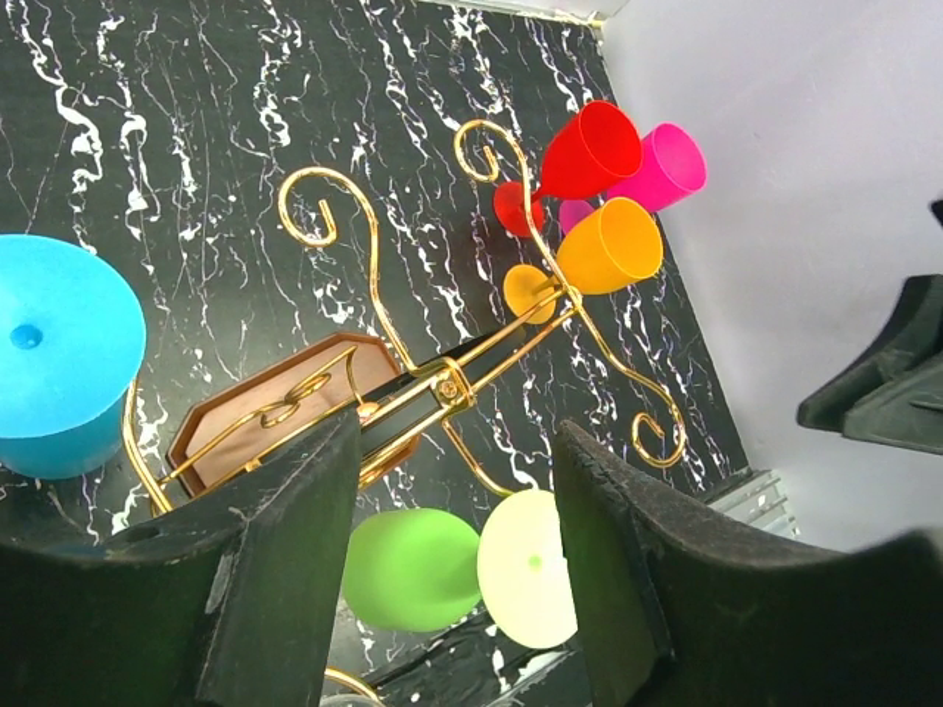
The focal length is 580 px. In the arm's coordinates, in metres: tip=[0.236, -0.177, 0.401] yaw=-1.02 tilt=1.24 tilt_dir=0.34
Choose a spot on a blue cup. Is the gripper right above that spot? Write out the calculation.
Blue cup: at (74, 332)
Going straight down, the gripper lands at: (215, 506)
Offset right in the image ≈ -0.097 m
Offset up in the image ≈ 0.045 m
Image right, in the arm's axes = (cos(yaw), sin(yaw)) = (cos(-1.02), sin(-1.02)) = (0.523, -0.852)
Image up, in the arm's axes = (-sin(yaw), cos(yaw)) = (0.852, 0.523)
Move = offset right × image right + offset up × image up = -0.097 × (0.523, -0.852) + 0.045 × (0.852, 0.523) = (-0.012, 0.106) m
Goal = tip + move = (0.236, -0.177) + (-0.012, 0.106) = (0.224, -0.071) m
Length of the move = √((-0.012)² + 0.106²) = 0.107 m
Lined up (within 0.02 m)? 0.107 ≥ 0.02, so no
